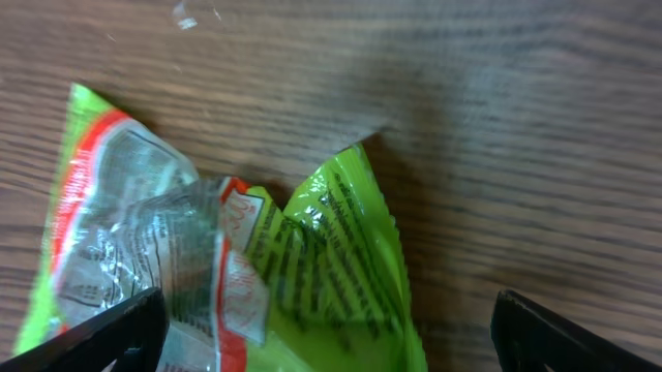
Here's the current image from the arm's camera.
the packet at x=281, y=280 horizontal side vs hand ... left
